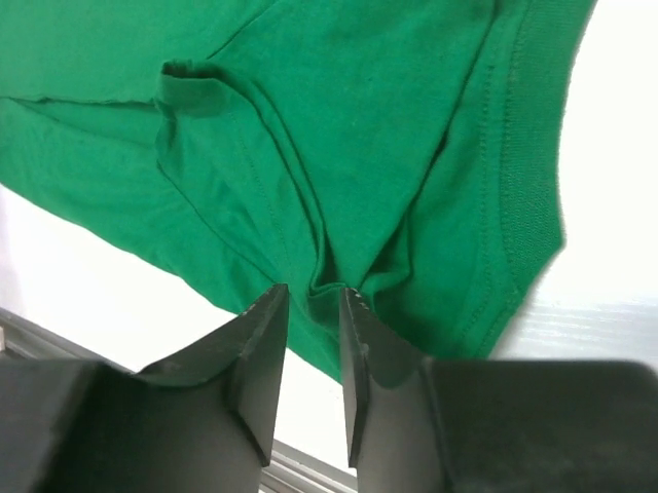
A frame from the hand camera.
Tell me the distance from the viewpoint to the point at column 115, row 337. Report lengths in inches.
13.3 inches
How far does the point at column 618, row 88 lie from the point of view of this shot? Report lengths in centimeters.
11.6 centimeters
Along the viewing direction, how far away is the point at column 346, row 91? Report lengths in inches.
6.8 inches
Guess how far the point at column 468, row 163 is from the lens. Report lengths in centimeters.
14.4 centimeters
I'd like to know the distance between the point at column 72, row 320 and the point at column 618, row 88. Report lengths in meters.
0.453 meters
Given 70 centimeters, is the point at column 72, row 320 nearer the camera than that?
yep
